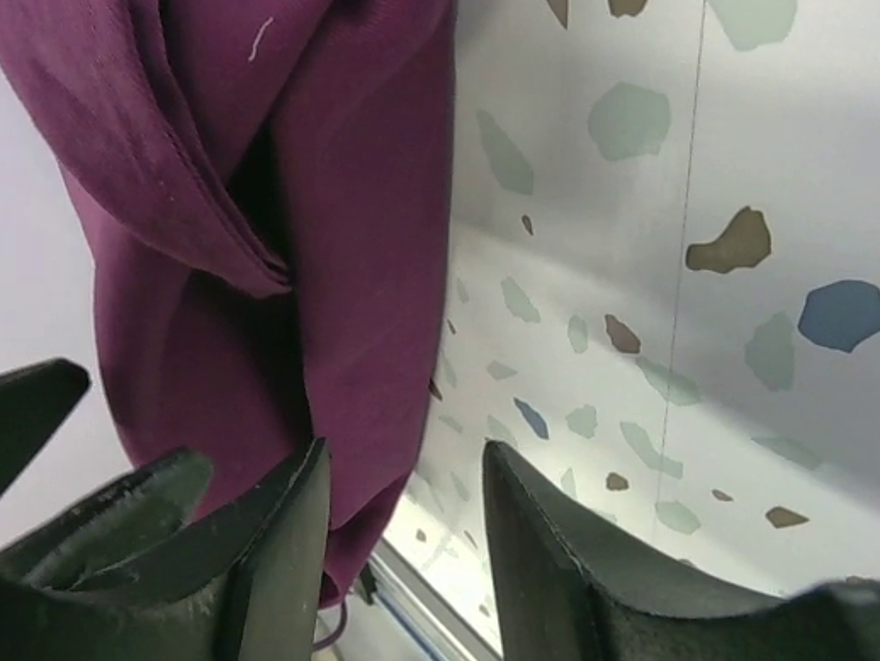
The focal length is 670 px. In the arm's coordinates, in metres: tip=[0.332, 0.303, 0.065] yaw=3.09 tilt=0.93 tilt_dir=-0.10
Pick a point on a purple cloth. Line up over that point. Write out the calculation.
Purple cloth: at (245, 114)
Where the gripper would land: (578, 349)
Gap right in the image ≈ -0.037 m
Gap up in the image ≈ 0.067 m
Image right, in the arm's axes = (cos(yaw), sin(yaw)) = (cos(3.09), sin(3.09)) = (-0.999, 0.052)
Image up, in the arm's axes = (-sin(yaw), cos(yaw)) = (-0.052, -0.999)
Move = gap right × image right + gap up × image up = -0.037 × (-0.999, 0.052) + 0.067 × (-0.052, -0.999) = (0.033, -0.069) m
Target = tip + move = (0.332, 0.303) + (0.033, -0.069) = (0.365, 0.234) m
Distance to move = √(0.033² + (-0.069)²) = 0.076 m
Lined up to begin with (within 0.02 m)? 0.076 ≥ 0.02, so no
